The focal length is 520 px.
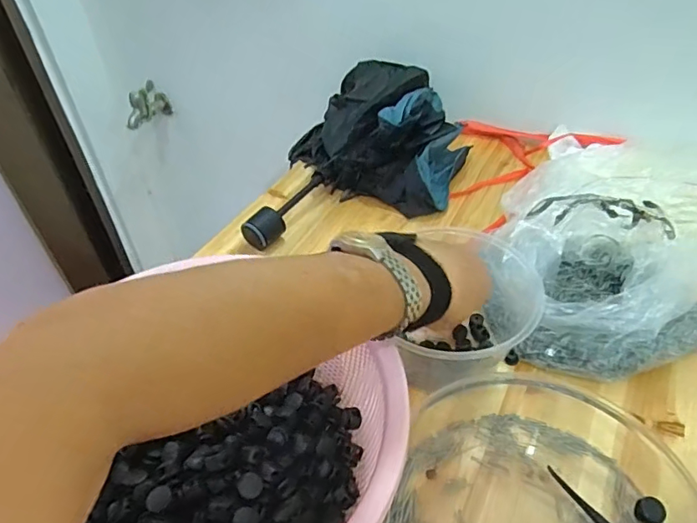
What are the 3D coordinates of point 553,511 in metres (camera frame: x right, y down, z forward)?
(0.143, 0.175, 0.363)

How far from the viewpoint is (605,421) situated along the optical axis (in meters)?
0.416

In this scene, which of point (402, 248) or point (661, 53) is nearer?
point (402, 248)

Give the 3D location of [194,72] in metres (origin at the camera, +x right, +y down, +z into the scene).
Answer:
(-0.342, -0.420, 1.155)

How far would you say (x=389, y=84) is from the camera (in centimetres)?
68.2

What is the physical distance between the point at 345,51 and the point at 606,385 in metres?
0.901

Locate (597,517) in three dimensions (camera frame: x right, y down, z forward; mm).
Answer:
(169, 174, 354)

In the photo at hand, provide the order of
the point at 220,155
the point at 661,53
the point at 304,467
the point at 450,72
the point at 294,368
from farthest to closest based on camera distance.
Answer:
the point at 220,155
the point at 450,72
the point at 661,53
the point at 304,467
the point at 294,368

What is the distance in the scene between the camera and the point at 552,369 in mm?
455

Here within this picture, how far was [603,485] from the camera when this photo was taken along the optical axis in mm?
377

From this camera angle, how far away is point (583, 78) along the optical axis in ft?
2.455

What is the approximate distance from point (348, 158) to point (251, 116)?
67.1 cm

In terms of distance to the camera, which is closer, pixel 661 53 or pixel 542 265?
pixel 542 265

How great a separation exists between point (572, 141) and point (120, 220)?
1.122m

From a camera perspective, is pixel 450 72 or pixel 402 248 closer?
pixel 402 248

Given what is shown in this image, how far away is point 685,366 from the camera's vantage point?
0.453 m

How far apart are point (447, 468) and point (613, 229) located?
0.285 meters

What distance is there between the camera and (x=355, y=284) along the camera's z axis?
10.94 inches

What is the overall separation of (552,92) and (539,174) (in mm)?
216

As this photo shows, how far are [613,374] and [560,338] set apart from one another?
0.049 meters

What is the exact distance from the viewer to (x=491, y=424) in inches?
16.51

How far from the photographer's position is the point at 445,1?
0.750m

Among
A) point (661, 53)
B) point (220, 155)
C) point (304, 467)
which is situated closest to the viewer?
point (304, 467)
